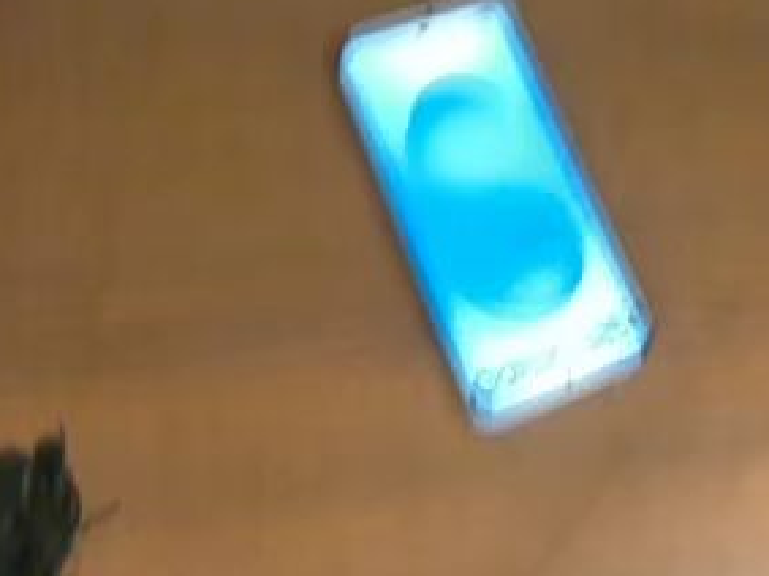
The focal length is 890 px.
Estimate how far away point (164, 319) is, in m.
0.314
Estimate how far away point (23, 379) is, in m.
0.298
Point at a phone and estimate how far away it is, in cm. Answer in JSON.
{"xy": [533, 302], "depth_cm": 33.5}
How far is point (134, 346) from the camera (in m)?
0.309
